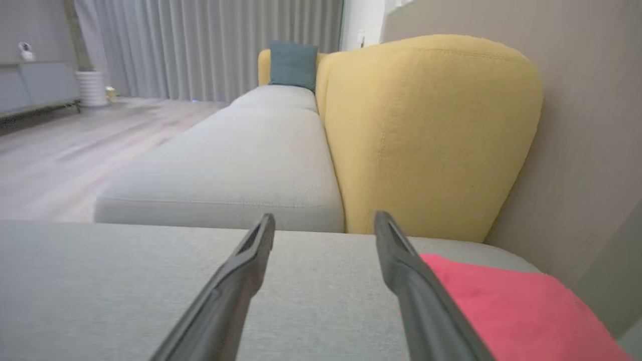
Any idea how far point 203,199 is from the beige wall panel at pixel 577,125, in m? No need to be exact. Leave out the unit. 0.7
From the camera, how far is the beige wall panel at pixel 577,125, in m? No need to be exact. Leave out the unit. 0.4
How far back from point 86,99 is point 238,75 along the optical axis, in m? No need to be exact. Leave out the unit. 0.8
Point 203,199 is how far from the camera, in m? No need to be exact. Leave out the unit. 0.5
Tell me the distance between the camera and point 319,157. I need it in m. No need to be exact. Leave out the unit. 0.8
Please give distance of point 157,26 from point 86,99. I need it in m. No need to be exact. Leave out the unit. 1.2
